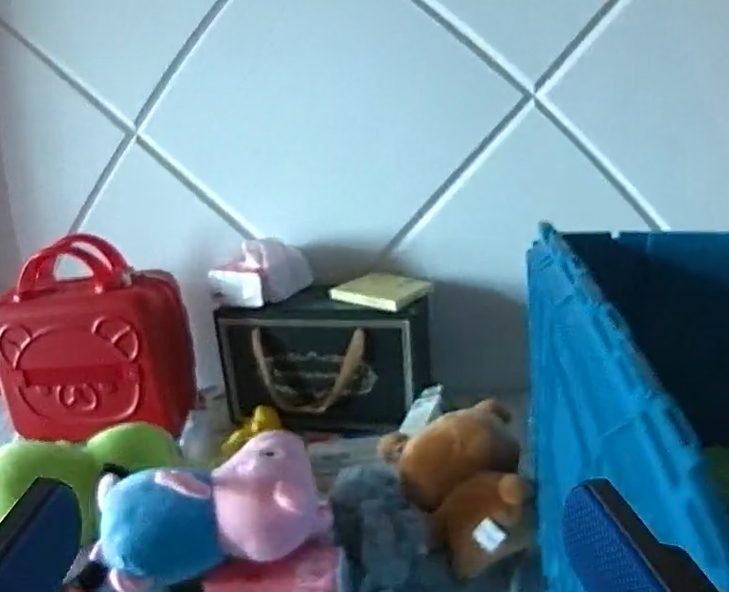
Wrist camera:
Q1. Quick check: how far is the surface at (302, 273) from the surface at (381, 524)? Answer in a sentence.
A1. Taking depth into account, the surface at (302, 273) and the surface at (381, 524) are 428 mm apart.

Q2. Quick check: how far is the surface at (439, 54) from the surface at (460, 441)? Answer in a sentence.
A2. Taking depth into account, the surface at (439, 54) and the surface at (460, 441) are 511 mm apart.

Q3. Quick check: how far is the surface at (503, 24) from the surface at (175, 218)? Answer in a sentence.
A3. Taking depth into account, the surface at (503, 24) and the surface at (175, 218) are 577 mm apart.

Q4. How far back from the lens is the surface at (381, 524)? Answer in a sentence.
A4. The distance from the camera to the surface at (381, 524) is 503 mm.

Q5. distance camera the surface at (460, 441)
Answer in a sentence.
A5. The distance from the camera to the surface at (460, 441) is 561 mm.

Q6. Which is nearer to the camera, would you say: the surface at (302, 273) or the surface at (503, 24)? Answer in a sentence.
A6. Of the surface at (302, 273) and the surface at (503, 24), the one in front from the camera's view is the surface at (503, 24).

Q7. At what distance from the camera does the surface at (439, 54) appear? Answer in a sentence.
A7. Along the camera's viewing axis, the surface at (439, 54) is 760 mm out.

